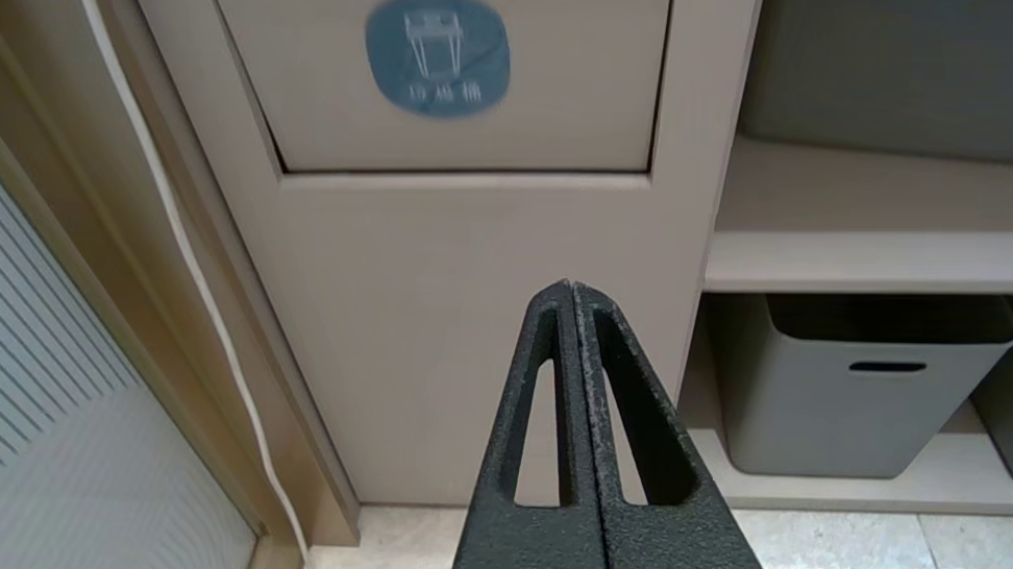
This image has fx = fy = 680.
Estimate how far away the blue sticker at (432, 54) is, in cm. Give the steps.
Physical span ≈ 9.9 cm
Edges: (368, 54), (509, 54)
Span in pixels = 509 - 368 = 141 px
Distance = focal length · physical span / span in pixels = 680 · 9.9 / 141 = 47.7 cm
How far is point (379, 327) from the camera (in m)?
0.685
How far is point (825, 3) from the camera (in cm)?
63.5
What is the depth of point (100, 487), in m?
0.552
